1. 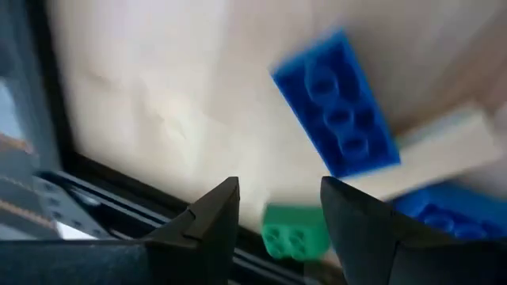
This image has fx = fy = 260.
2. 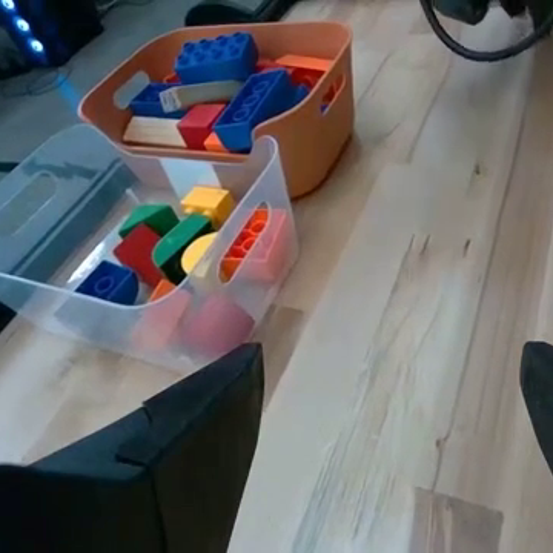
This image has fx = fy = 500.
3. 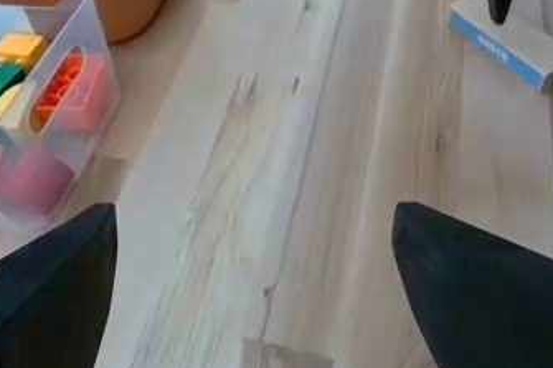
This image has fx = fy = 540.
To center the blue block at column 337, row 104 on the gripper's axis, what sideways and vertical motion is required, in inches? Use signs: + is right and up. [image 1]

(0.9, 1.4)

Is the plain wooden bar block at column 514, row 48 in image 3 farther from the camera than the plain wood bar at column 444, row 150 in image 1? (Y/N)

Y

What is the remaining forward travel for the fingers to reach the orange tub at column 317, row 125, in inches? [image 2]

10.9

